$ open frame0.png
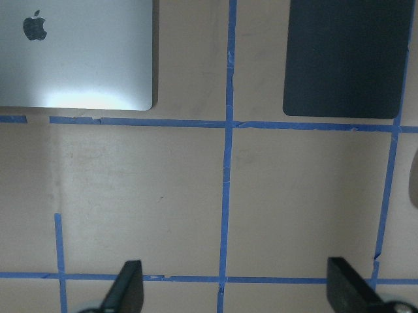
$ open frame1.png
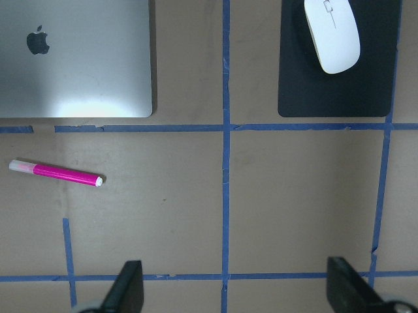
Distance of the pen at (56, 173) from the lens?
0.441 m
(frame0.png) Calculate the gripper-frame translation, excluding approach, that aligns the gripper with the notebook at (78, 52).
left by 0.185 m, up by 0.166 m
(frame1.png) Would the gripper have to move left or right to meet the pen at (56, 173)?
left
